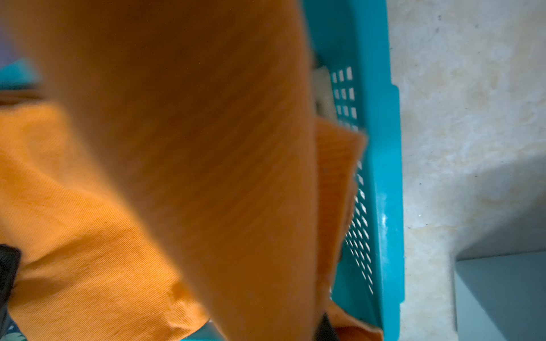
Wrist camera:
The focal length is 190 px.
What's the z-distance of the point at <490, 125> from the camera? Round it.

18 centimetres

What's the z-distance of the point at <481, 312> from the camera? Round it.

19 centimetres

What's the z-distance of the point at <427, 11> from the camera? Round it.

16 centimetres

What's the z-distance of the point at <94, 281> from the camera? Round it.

13 centimetres

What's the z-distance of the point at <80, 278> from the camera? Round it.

13 centimetres

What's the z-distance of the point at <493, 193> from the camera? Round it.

20 centimetres

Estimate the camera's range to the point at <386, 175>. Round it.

11 centimetres

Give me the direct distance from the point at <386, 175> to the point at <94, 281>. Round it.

21 centimetres

